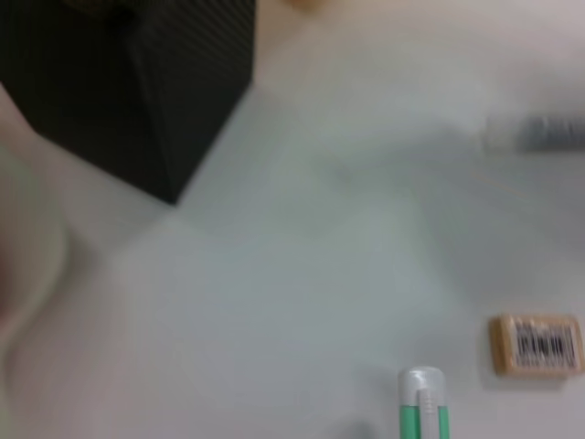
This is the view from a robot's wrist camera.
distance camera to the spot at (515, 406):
8.5 in
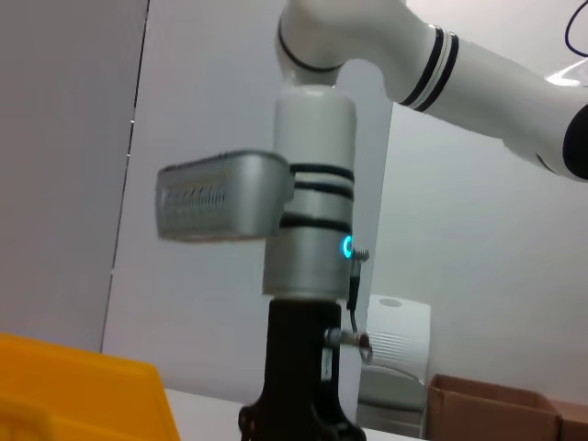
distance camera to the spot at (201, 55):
34.0 in
